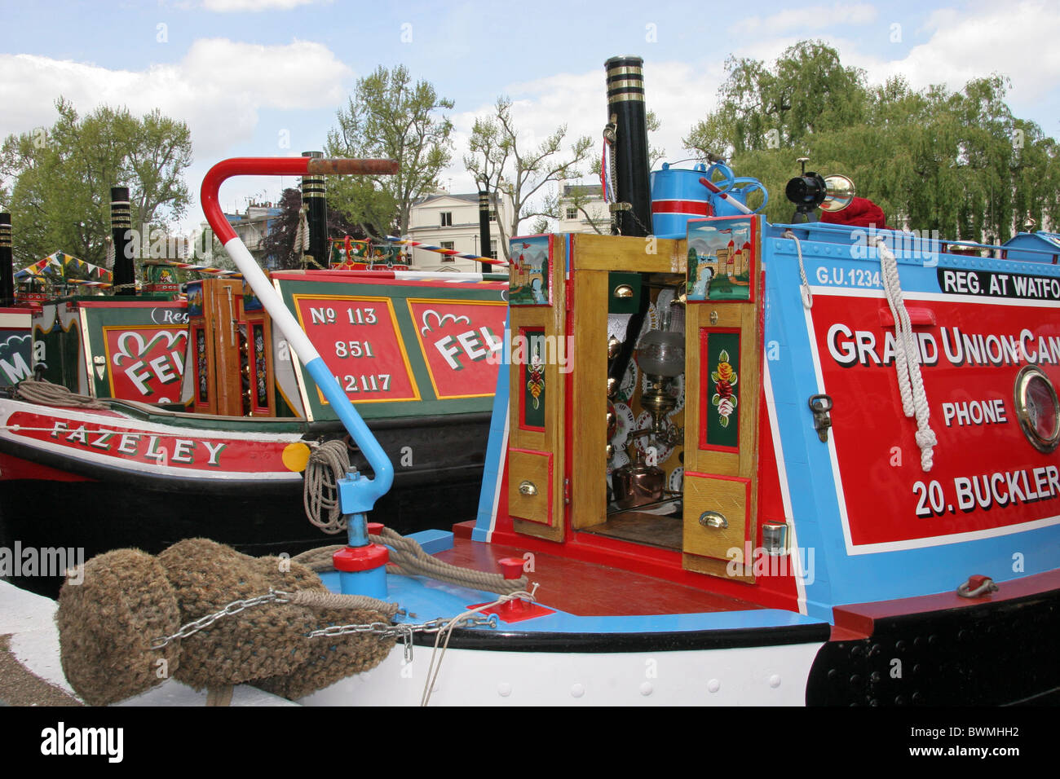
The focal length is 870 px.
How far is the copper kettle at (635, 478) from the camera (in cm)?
483.2
